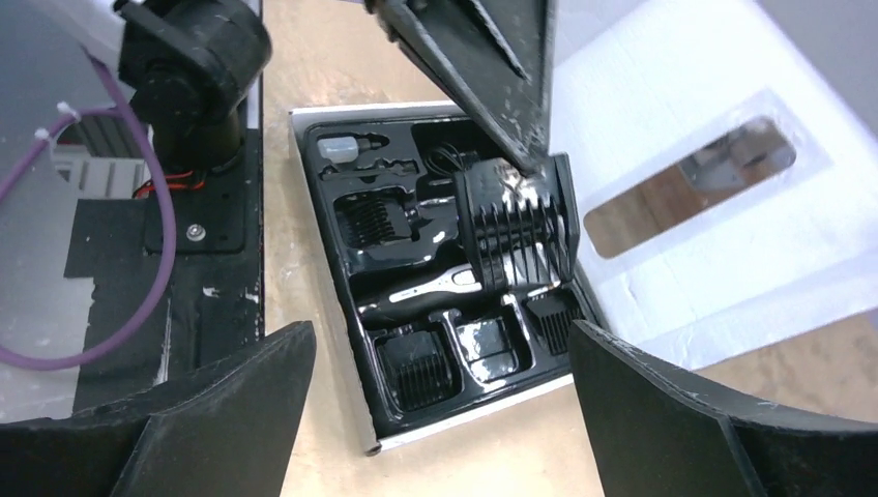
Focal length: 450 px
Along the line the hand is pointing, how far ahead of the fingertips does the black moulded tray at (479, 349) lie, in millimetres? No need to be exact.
Roughly 93 millimeters.
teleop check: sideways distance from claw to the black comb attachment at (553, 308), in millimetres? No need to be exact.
Right 89 millimeters.
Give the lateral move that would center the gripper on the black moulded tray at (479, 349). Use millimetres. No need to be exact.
Right 26 millimeters.
